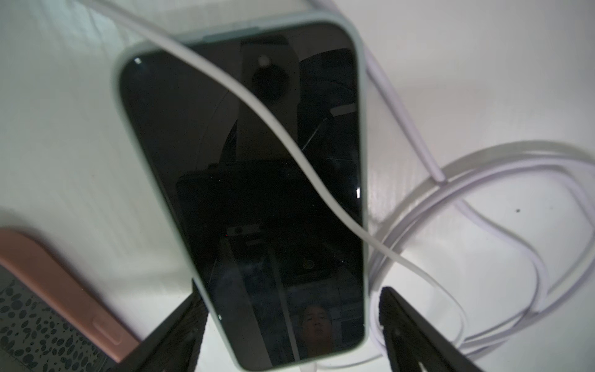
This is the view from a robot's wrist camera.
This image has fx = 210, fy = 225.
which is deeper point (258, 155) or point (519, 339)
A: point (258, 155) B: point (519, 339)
B: point (519, 339)
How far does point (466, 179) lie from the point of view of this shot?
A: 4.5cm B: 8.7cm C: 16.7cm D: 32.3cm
B: 8.7cm
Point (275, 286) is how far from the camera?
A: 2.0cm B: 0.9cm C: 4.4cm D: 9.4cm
D: 9.4cm
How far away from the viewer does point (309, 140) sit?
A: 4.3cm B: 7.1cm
B: 7.1cm
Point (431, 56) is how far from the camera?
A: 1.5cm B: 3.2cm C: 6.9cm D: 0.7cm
C: 6.9cm
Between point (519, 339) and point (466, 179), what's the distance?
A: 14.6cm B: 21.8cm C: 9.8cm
A: 14.6cm
